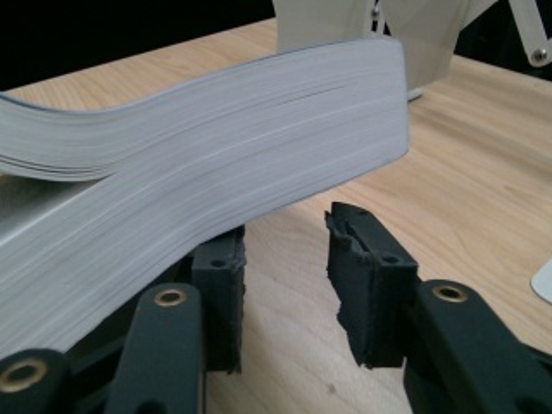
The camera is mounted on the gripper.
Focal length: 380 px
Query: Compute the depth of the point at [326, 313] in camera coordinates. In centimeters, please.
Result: 18.5 centimeters
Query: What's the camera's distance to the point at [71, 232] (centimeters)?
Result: 7.5 centimeters
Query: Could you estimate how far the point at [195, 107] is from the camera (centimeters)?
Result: 8.1 centimeters
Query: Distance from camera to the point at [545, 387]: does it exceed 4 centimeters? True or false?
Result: true
